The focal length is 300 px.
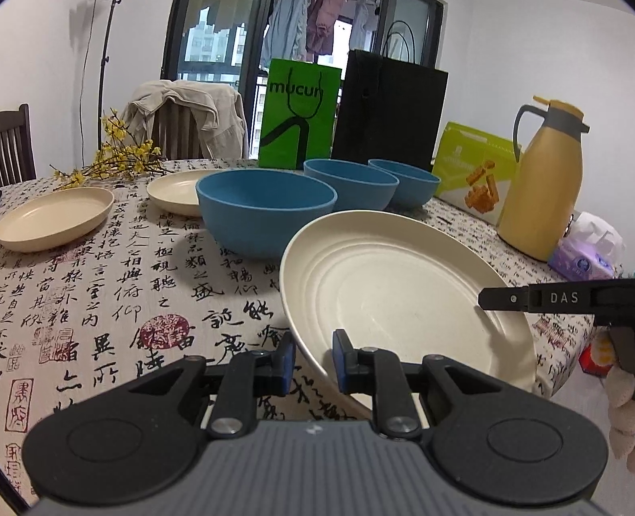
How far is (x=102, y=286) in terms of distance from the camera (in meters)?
0.23

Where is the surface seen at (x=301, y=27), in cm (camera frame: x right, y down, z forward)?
(-14.6, -216.4, 220.8)

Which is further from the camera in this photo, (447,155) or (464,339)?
(447,155)

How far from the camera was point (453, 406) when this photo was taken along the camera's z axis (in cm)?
6.2

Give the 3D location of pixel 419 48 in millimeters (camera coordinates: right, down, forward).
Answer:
(1030, -2116, 2367)

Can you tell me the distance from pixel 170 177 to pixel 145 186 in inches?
2.99

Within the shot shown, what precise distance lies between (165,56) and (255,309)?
2125 millimetres

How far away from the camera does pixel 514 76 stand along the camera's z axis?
1.95 m

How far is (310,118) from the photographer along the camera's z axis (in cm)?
68.3

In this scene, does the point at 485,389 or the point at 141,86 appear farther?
the point at 141,86

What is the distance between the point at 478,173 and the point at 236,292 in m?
0.63

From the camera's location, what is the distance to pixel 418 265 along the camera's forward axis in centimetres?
25.6

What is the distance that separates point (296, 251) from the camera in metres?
0.20

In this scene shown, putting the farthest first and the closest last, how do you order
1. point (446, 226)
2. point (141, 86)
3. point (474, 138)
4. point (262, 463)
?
point (141, 86)
point (474, 138)
point (446, 226)
point (262, 463)

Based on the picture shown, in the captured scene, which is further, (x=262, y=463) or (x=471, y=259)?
(x=471, y=259)

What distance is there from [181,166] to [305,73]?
1.233 feet

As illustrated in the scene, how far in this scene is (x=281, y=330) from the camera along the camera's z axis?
23.4 centimetres

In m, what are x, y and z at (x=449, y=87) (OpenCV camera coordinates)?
(1.370, -1.785, 2.543)

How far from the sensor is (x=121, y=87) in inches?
52.12

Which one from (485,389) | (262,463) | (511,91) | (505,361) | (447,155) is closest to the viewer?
(262,463)

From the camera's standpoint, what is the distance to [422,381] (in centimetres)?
8.9

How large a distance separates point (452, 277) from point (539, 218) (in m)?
0.38

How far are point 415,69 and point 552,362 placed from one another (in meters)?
0.71
